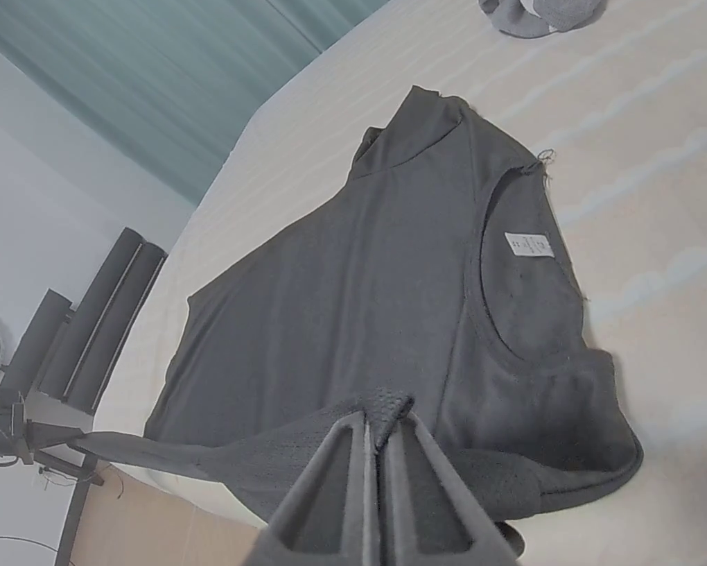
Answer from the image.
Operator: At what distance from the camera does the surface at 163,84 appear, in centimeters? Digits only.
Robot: 184
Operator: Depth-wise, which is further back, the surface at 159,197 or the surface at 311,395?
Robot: surface at 159,197
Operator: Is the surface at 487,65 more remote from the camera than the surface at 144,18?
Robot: No
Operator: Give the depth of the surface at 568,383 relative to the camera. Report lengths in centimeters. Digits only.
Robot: 17
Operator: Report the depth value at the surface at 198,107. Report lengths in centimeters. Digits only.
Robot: 197
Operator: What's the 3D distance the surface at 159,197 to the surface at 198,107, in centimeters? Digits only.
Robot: 85
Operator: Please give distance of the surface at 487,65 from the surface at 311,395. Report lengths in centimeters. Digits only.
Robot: 43
